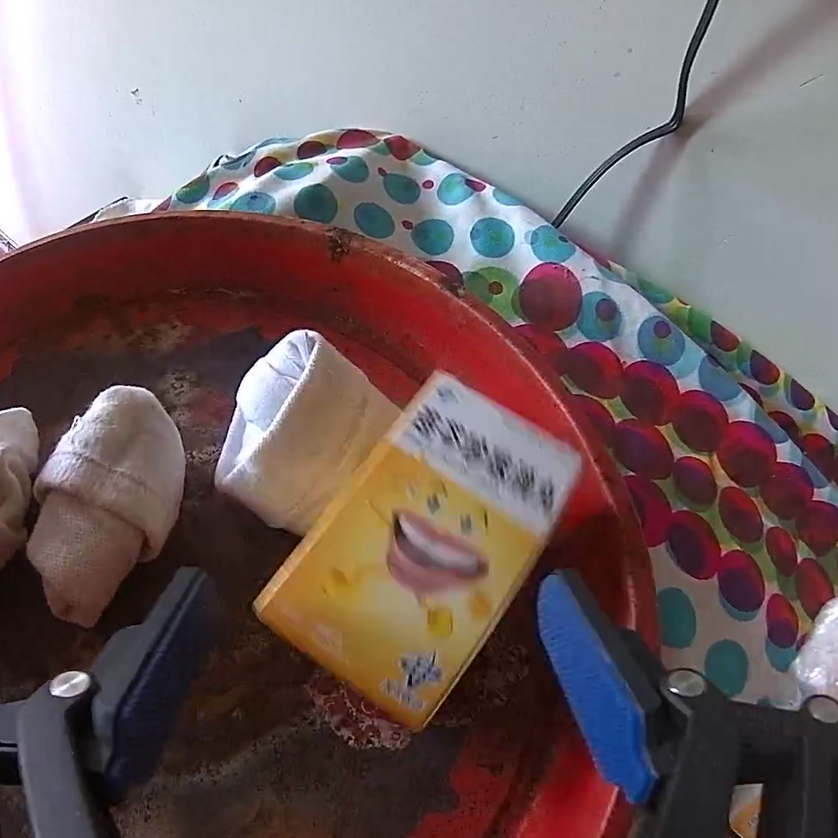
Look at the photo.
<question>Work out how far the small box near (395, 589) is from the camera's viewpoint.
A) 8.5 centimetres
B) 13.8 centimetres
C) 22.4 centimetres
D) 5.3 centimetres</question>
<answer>B</answer>
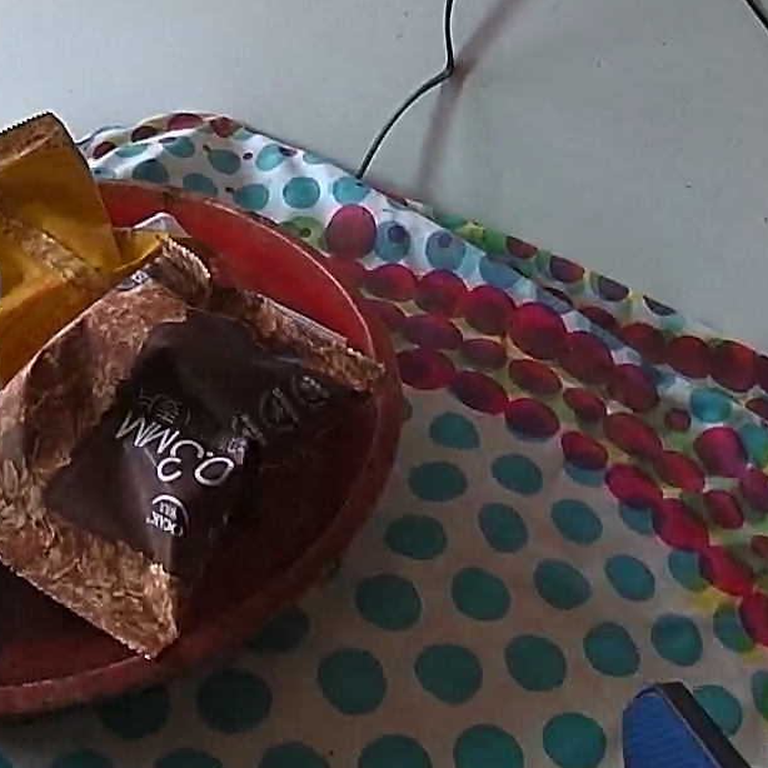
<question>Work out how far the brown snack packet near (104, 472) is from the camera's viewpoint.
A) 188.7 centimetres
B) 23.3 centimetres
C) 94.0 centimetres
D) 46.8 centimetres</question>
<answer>B</answer>
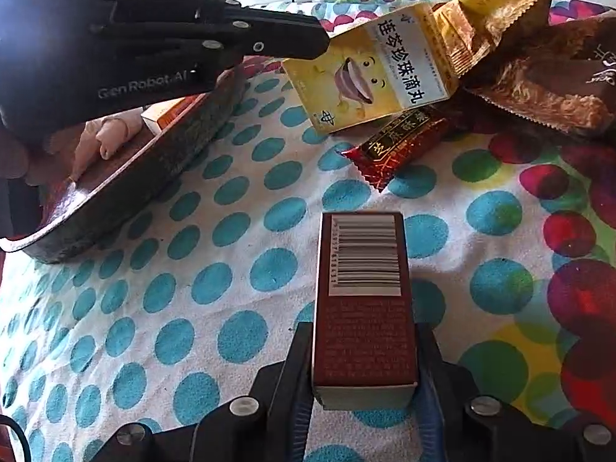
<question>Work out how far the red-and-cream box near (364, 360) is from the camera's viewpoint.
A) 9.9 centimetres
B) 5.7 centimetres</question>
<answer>A</answer>
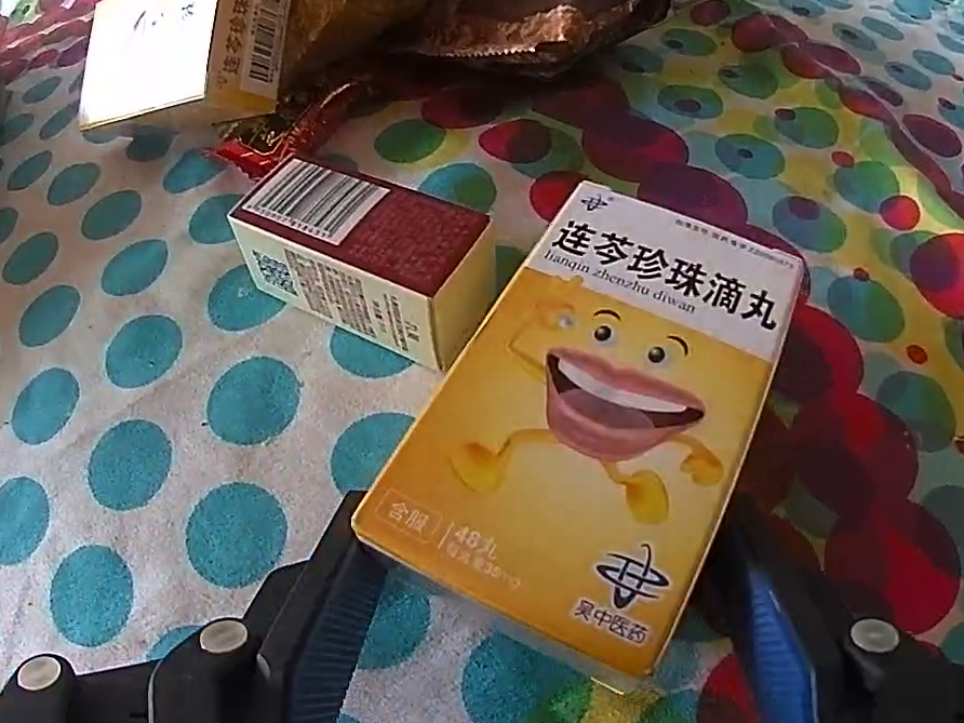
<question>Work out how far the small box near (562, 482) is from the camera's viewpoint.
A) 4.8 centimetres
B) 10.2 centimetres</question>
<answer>B</answer>
